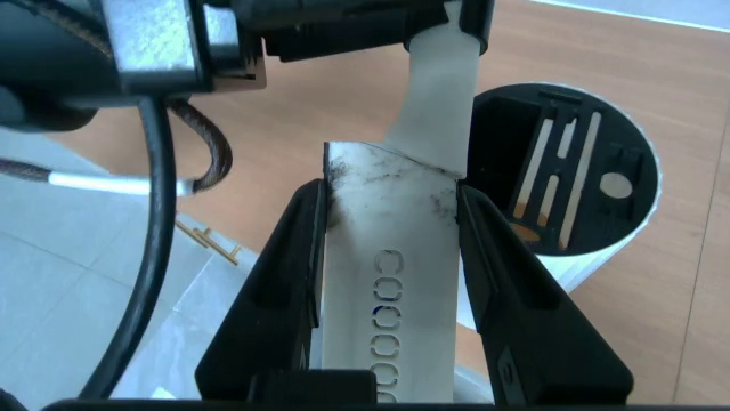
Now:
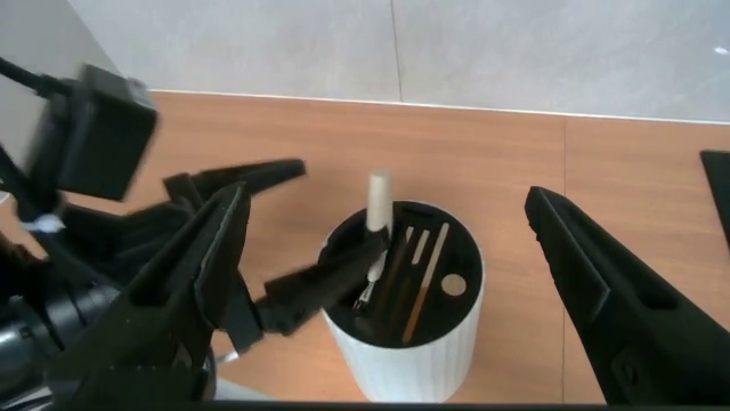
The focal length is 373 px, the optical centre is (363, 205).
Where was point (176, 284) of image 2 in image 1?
on the gripper
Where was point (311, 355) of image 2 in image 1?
hidden
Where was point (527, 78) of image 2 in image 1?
out of view
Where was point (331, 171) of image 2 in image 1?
hidden
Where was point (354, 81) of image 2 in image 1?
out of view
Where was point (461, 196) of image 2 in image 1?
hidden
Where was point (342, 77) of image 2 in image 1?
out of view
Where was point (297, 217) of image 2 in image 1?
[375, 115]
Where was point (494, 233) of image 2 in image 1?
hidden
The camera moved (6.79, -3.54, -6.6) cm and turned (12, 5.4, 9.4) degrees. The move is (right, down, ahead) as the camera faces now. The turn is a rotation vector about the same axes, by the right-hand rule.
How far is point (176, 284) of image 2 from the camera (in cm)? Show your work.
In image 1: it moves with the camera, so can't triangulate
Depth by eye ≈ 8.2 cm
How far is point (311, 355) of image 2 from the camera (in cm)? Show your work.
In image 1: hidden, so can't triangulate
Depth by eye ≈ 49.0 cm
